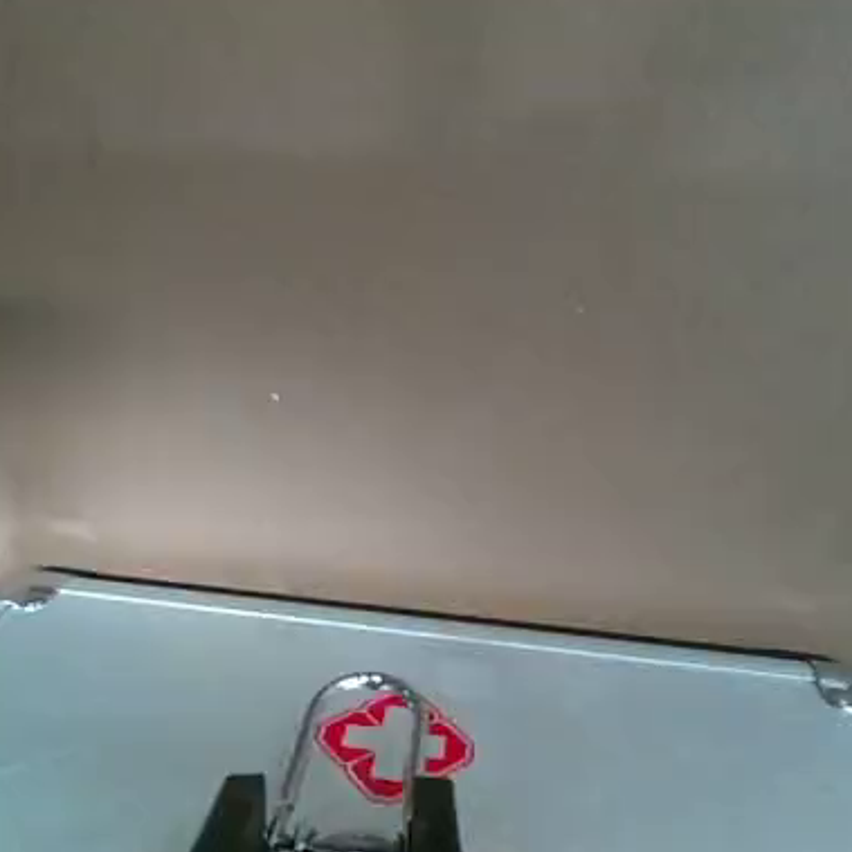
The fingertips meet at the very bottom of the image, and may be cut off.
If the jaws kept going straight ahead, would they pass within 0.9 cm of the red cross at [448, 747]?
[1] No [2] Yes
1
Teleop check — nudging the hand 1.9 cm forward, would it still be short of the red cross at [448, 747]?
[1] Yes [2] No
1
